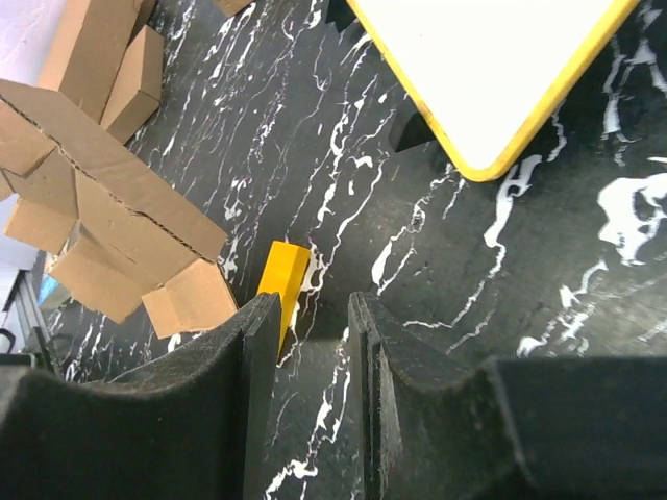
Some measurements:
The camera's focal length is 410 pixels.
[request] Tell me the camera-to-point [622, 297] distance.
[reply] Roughly 17 centimetres.
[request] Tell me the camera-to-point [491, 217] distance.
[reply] Roughly 22 centimetres.
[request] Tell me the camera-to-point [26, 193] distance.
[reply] Roughly 32 centimetres.
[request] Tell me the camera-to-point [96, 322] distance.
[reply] Roughly 52 centimetres.
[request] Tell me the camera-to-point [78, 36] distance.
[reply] Roughly 58 centimetres.
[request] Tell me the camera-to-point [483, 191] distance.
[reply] Roughly 22 centimetres.
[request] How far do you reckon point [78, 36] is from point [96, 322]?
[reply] Roughly 41 centimetres.
